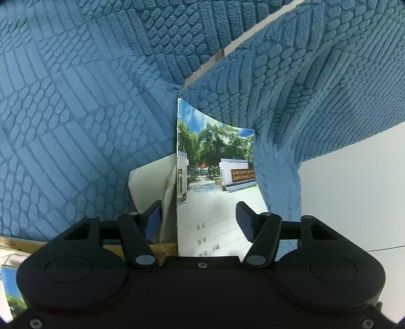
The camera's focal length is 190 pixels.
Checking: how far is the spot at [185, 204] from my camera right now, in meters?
Depth: 0.211 meters.
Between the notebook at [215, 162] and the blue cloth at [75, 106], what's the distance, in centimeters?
Around 18.3 centimeters.
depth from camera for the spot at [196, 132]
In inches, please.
About 9.3 inches.
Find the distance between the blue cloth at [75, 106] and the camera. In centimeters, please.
15.0 centimeters, roughly.
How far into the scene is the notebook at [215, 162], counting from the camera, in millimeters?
Estimated at 254 millimeters.
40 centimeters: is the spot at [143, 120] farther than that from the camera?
No.
